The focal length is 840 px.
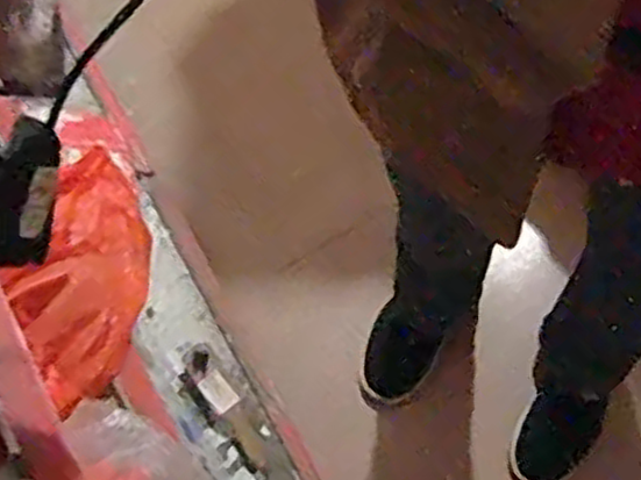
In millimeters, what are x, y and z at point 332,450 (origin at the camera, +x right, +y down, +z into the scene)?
(17, 288, 1155)

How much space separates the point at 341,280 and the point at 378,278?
55 millimetres

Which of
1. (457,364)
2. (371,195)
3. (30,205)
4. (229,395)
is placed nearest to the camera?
(30,205)

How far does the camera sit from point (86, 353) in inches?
31.73

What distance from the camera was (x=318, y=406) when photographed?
1.176 meters

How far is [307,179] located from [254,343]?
265 millimetres

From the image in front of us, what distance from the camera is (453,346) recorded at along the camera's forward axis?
1.194 meters

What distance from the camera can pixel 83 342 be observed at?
0.810 meters

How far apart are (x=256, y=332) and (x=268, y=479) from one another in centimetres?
24.8

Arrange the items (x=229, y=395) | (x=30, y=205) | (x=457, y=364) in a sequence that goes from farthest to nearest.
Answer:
(x=457, y=364) > (x=229, y=395) > (x=30, y=205)

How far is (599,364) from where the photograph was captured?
45.20 inches

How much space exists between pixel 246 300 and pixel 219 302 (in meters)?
0.041

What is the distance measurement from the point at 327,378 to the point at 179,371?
0.210 metres

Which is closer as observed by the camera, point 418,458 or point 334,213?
point 418,458

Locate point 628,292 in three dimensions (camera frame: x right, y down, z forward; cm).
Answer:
(43.5, 7.4, 114.6)

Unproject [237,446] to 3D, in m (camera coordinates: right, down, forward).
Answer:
(-0.097, 0.252, 1.042)

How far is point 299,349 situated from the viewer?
3.959ft

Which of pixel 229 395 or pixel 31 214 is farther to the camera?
pixel 229 395

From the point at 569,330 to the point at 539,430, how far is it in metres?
0.149

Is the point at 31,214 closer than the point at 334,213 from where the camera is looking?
Yes

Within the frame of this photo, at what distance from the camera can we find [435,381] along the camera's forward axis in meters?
1.178

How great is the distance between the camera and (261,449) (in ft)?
3.422

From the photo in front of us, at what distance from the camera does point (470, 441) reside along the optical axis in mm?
1151
